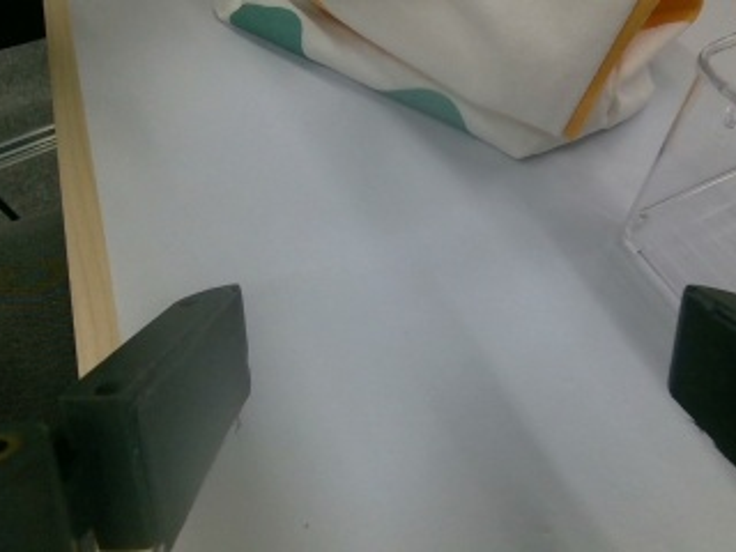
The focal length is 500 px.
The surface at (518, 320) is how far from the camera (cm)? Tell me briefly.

17.4 centimetres from the camera.

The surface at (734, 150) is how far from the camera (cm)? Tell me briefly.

15.0 centimetres from the camera.

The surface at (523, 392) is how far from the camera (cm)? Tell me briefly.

16.1 centimetres from the camera.

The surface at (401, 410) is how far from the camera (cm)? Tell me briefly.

16.4 centimetres from the camera.

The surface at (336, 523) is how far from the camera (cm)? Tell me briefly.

15.0 centimetres from the camera.

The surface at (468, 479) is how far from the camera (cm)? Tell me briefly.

15.0 centimetres from the camera.

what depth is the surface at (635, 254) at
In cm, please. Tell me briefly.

Somewhere near 18.1 centimetres.

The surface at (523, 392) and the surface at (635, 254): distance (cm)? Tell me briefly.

Estimated: 7.1 centimetres.

